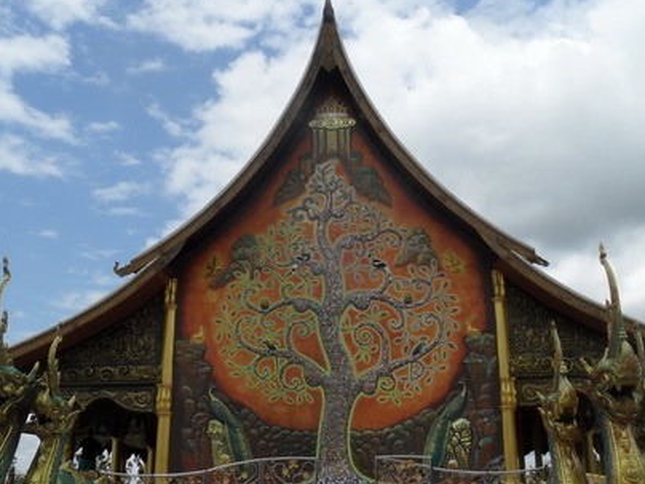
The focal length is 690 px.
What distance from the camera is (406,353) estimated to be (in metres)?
9.71

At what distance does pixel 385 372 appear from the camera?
9.63m

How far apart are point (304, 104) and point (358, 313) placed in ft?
11.3

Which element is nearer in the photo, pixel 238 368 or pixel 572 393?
pixel 572 393

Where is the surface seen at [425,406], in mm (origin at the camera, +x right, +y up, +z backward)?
(1436, -2295, -9429)

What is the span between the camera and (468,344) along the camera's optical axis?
9686mm

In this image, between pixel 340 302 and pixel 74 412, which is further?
pixel 340 302

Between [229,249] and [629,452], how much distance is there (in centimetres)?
699

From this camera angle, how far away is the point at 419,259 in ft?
33.6

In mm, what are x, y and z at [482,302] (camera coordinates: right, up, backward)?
(2343, -887, -9907)

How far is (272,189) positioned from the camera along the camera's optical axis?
1075cm

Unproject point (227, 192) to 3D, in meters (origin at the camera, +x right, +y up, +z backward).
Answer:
(-1.40, 0.73, -10.27)

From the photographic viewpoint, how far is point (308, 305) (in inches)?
395

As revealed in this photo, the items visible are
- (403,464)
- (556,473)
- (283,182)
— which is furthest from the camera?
(283,182)

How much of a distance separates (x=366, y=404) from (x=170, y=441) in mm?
2739

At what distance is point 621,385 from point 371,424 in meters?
5.14

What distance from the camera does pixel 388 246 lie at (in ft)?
33.8

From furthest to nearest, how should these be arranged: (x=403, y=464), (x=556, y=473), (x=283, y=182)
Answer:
1. (x=283, y=182)
2. (x=403, y=464)
3. (x=556, y=473)

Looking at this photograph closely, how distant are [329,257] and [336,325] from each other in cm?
104

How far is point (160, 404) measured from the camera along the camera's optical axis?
948 cm

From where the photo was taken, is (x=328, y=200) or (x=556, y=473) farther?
(x=328, y=200)

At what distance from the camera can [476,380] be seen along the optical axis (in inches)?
373

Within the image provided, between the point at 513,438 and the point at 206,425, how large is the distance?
4209 millimetres
